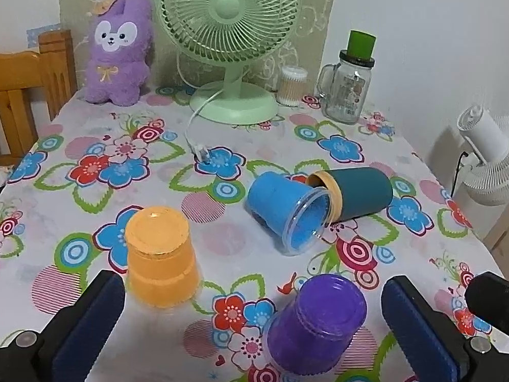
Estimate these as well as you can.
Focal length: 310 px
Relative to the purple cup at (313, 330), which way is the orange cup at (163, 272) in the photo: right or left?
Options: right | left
left

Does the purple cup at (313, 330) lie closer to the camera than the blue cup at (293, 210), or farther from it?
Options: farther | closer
closer

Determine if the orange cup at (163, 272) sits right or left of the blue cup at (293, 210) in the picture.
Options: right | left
left

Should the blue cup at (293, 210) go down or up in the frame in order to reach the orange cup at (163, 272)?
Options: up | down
down

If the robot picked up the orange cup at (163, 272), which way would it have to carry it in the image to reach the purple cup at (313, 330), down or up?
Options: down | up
down

